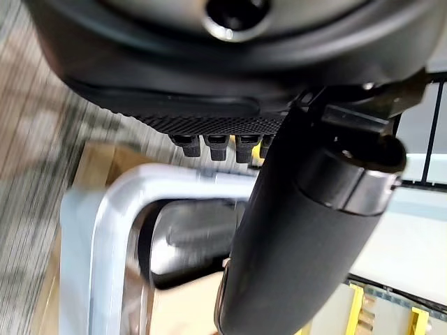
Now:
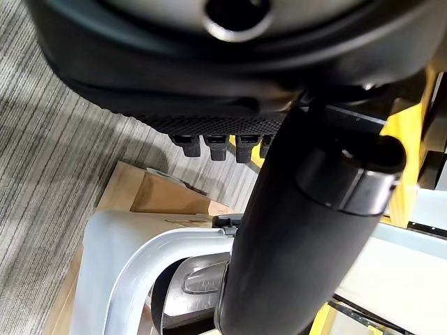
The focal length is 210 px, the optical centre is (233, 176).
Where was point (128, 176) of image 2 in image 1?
[98, 154]
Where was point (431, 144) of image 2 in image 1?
hidden
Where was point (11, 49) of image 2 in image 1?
out of view
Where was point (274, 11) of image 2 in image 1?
on the gripper
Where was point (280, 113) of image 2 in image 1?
on the gripper
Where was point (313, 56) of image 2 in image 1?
on the gripper
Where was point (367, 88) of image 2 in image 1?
on the gripper
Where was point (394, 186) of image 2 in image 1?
on the gripper
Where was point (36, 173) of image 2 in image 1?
out of view
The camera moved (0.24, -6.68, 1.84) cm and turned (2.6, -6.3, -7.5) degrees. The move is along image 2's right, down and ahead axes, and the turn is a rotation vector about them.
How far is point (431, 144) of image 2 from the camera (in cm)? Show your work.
Same point in image 1: hidden, so can't triangulate
Estimated depth ≈ 45.6 cm
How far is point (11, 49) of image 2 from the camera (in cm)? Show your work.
Same point in image 1: out of view, so can't triangulate
Estimated depth ≈ 39.7 cm
